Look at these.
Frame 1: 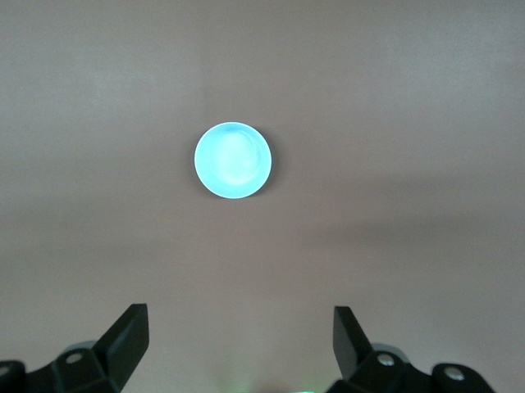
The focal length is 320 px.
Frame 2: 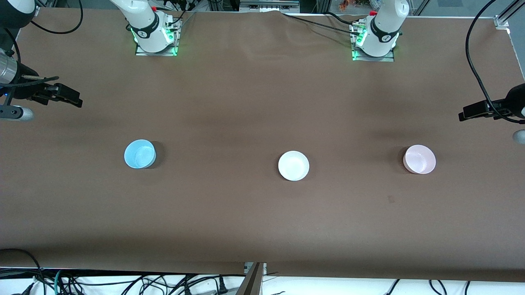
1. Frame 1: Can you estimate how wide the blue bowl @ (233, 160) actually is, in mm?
about 124 millimeters
